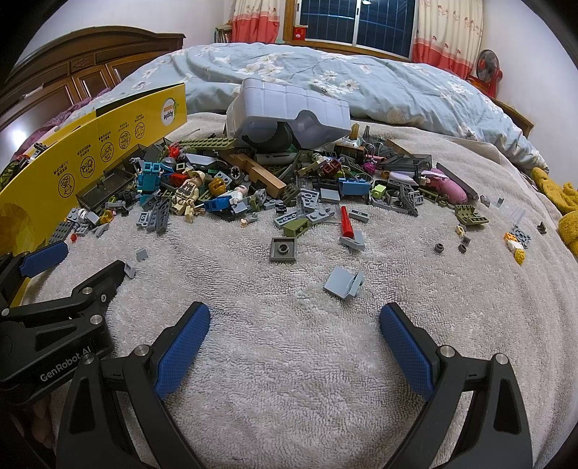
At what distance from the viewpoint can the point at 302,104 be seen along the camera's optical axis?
0.170m

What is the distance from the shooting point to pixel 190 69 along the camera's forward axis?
509 millimetres

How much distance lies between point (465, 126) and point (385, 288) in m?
0.560

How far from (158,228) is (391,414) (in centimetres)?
18.3

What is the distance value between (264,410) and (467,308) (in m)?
0.132

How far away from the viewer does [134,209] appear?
161 millimetres

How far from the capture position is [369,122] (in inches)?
15.30

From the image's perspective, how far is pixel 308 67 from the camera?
1.425 ft

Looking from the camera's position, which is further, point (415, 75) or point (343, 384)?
point (415, 75)

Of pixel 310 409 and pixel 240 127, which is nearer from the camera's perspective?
pixel 310 409

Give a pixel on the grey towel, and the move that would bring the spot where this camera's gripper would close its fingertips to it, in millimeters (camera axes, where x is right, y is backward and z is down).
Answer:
(289,379), offset (-3, 45, 24)

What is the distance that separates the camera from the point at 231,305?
0.356 ft

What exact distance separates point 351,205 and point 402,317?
10.9 cm

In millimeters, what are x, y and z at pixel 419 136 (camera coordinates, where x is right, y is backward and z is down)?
(255, -360, -215)

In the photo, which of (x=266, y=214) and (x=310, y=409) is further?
(x=266, y=214)

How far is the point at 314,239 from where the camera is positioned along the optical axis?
0.478 feet

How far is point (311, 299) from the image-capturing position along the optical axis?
0.113 meters

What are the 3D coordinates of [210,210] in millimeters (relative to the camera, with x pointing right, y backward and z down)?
(-62, -155, -23)
